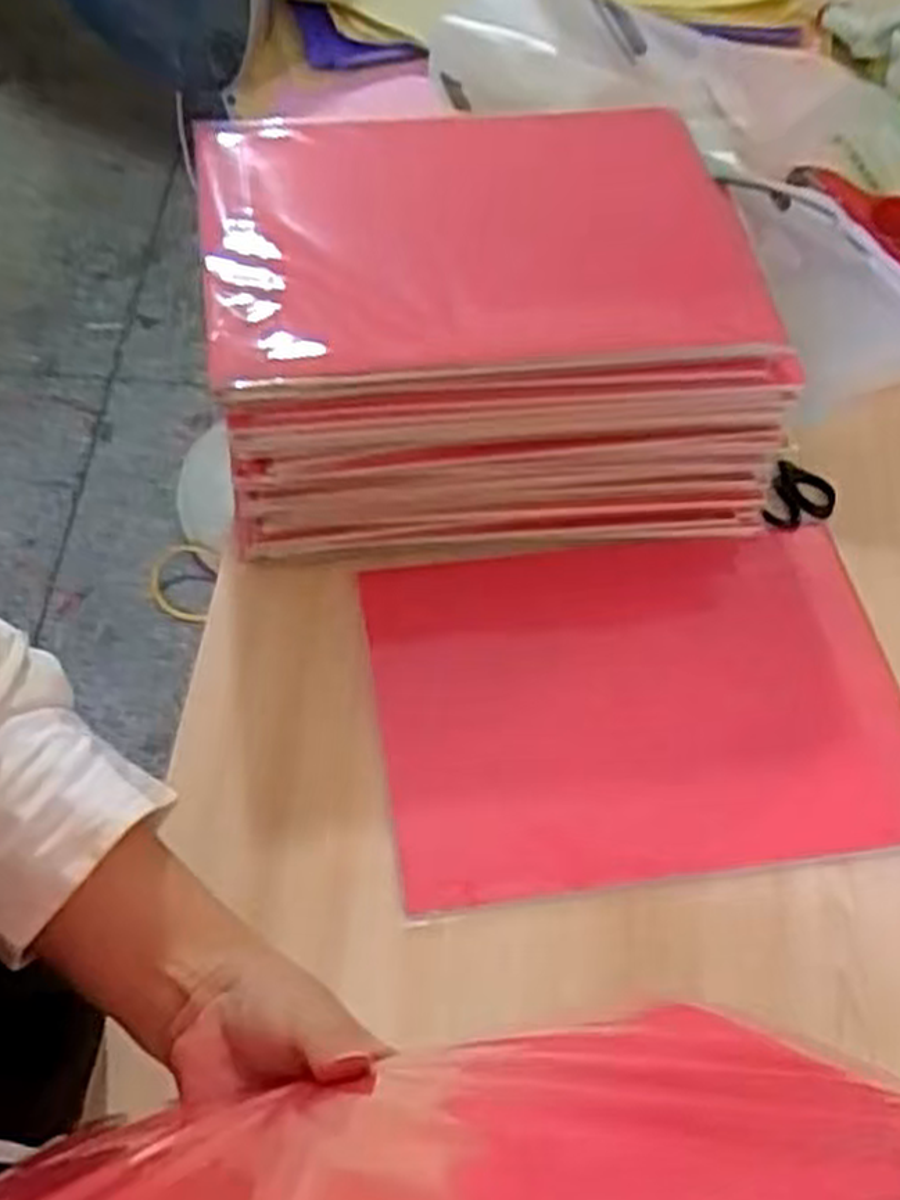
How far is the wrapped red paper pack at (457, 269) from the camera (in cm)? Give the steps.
Opposite edges: (203, 262), (741, 223)
Physical size ≈ 33.0 cm
Size in pixels = √((741 − 203)² + (262 − 223)²) = 539 px
Focal length ≈ 1110 px
Distance from the camera = focal length × physical size ÷ size in pixels = 1110 × 33.0 ÷ 539 = 68.0 cm
